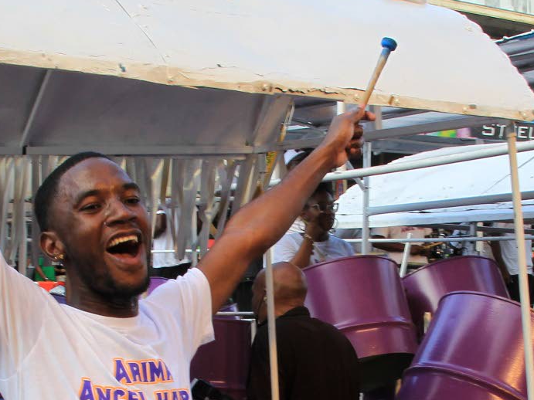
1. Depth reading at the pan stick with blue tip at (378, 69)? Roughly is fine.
About 3.4 m from the camera.
